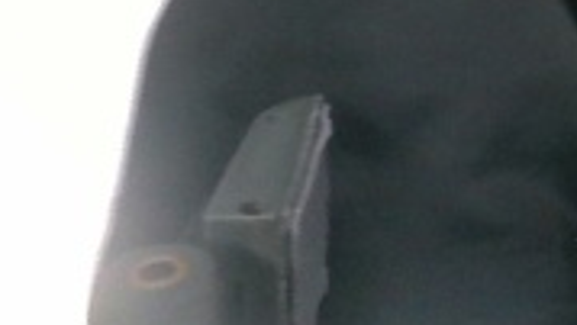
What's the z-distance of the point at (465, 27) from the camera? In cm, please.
10.7 cm.
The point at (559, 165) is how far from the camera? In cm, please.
9.4 cm.
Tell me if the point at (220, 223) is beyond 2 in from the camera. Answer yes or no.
Yes.
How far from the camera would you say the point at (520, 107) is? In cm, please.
9.9 cm.
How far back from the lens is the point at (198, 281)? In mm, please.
69 mm.
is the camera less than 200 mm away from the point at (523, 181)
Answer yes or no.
Yes.
